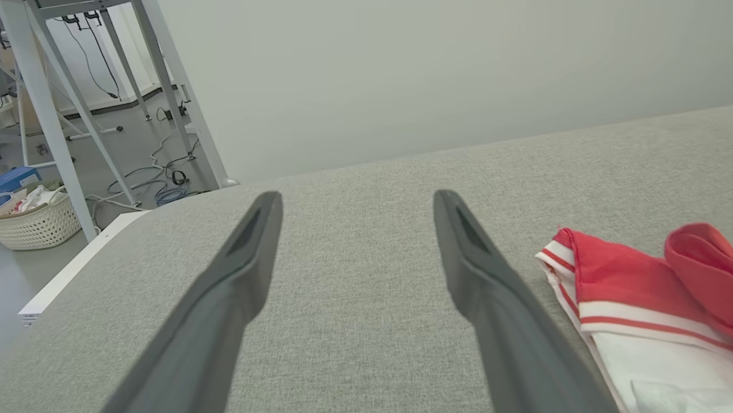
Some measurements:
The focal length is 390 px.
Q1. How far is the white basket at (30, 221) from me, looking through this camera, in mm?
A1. Maybe 1166 millimetres.

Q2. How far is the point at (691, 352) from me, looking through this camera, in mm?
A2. Maybe 207 millimetres.

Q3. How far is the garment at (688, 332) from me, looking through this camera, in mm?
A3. Maybe 212 millimetres.

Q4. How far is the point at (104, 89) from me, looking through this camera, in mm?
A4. Maybe 2505 millimetres.

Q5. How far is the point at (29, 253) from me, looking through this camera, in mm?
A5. Maybe 1293 millimetres.

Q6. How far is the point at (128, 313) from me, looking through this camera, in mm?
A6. Maybe 333 millimetres.

